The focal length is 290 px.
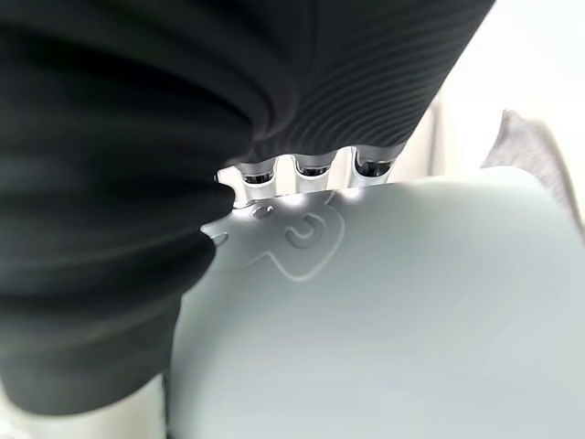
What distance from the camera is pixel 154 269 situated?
6.4cm

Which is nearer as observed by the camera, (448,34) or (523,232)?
(448,34)

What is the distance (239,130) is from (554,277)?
9.6cm

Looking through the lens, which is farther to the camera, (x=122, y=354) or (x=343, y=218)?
(x=343, y=218)

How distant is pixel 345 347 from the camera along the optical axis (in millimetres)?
75

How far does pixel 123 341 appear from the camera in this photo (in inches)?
2.53

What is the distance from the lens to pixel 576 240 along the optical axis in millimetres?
86

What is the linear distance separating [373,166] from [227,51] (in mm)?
78

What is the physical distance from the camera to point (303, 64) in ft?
0.203

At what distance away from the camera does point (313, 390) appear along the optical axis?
0.070 m

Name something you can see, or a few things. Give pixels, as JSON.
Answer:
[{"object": "cup", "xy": [394, 319]}]

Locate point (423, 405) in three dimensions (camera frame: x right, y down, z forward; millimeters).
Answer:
(34, 40, 67)

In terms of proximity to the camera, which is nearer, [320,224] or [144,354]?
[144,354]

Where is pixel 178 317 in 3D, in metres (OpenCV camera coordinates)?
(-0.027, 0.023, 0.079)

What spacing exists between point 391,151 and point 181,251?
81 mm

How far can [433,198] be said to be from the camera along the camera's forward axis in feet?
0.329

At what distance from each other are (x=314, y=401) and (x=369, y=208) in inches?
2.41

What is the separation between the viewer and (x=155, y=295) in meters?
0.064
